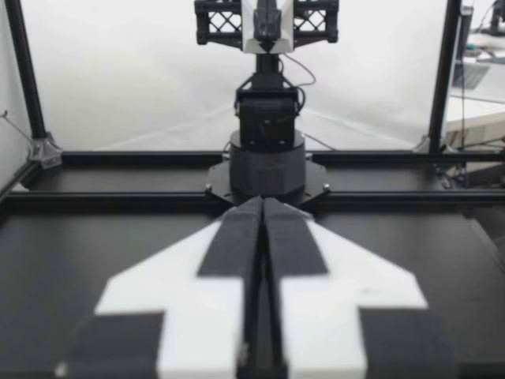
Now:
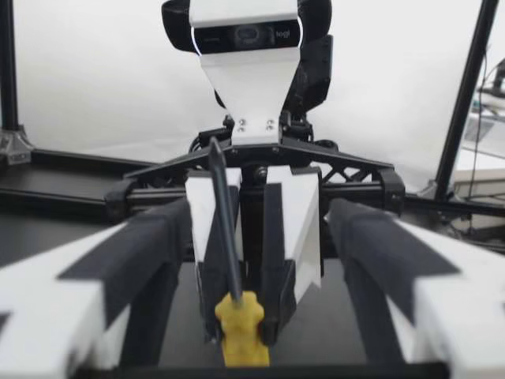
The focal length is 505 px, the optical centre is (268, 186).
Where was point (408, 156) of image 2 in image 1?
[401, 116]
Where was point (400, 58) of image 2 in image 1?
[383, 25]
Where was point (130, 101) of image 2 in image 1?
[141, 96]
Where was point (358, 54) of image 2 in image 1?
[344, 26]
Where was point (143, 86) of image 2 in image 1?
[150, 81]
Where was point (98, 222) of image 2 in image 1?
[131, 212]
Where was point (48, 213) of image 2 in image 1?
[86, 209]
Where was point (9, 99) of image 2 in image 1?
[34, 110]
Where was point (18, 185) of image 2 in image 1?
[54, 187]
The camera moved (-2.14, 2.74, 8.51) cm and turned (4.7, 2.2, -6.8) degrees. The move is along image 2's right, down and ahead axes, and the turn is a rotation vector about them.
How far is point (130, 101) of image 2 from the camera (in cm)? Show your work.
Match in image 1: (141, 96)
Lens distortion: small
Without the rotation = (141, 96) rotated by (-4.7, -2.2, 6.8) degrees = (131, 122)
Parallax in y = 122 - 101 = 21 px
Pixels from centre = 122 - 186 = -64 px
Depth = (focal length * move down - pixels from centre * move ahead) / parallax = (505 * 2.74 - (-64) * 8.51) / 21 = (1383.7 - (-544.64)) / 21 = 1928.34 / 21 = 91.8 cm
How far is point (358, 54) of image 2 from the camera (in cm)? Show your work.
Match in image 1: (344, 26)
Lens distortion: small
Without the rotation = (344, 26) rotated by (-4.7, -2.2, 6.8) degrees = (338, 80)
Parallax in y = 80 - 54 = 26 px
Pixels from centre = 80 - 186 = -106 px
Depth = (focal length * move down - pixels from centre * move ahead) / parallax = (505 * 2.74 - (-106) * 8.51) / 26 = (1383.7 - (-902.06)) / 26 = 2285.76 / 26 = 87.9 cm
